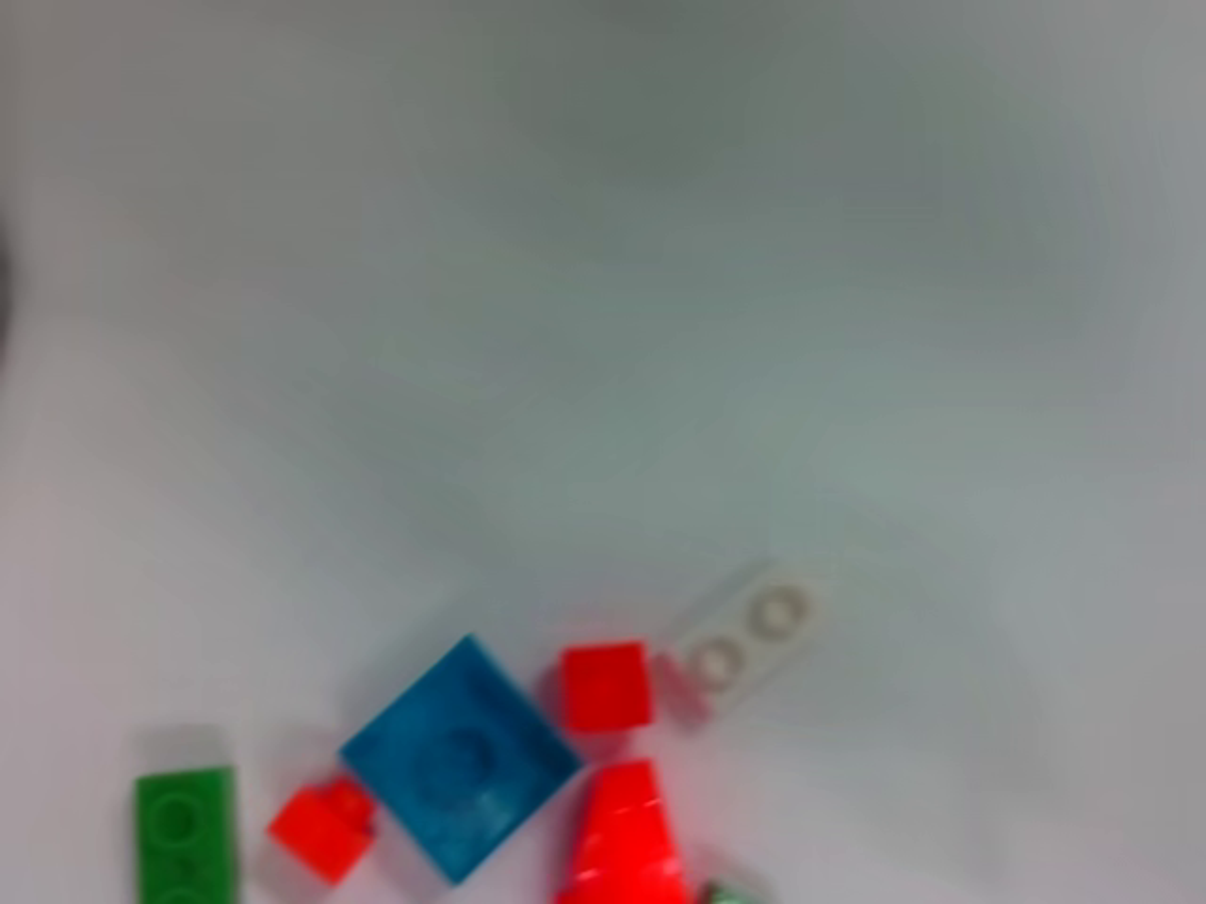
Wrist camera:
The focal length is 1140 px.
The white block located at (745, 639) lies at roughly 21 cm from the camera.
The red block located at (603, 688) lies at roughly 21 cm from the camera.
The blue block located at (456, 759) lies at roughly 21 cm from the camera.
